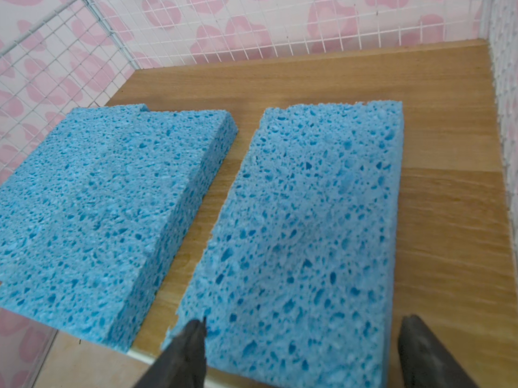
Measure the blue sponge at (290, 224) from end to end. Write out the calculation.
True size: about 12.0 cm
Endpoints: (277, 386), (300, 105)
Size in the image = sqrt((300 - 277)^2 + (386 - 105)^2) = 282 px
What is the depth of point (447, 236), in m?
0.121
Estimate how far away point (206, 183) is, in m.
0.172
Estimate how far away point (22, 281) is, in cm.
14.7
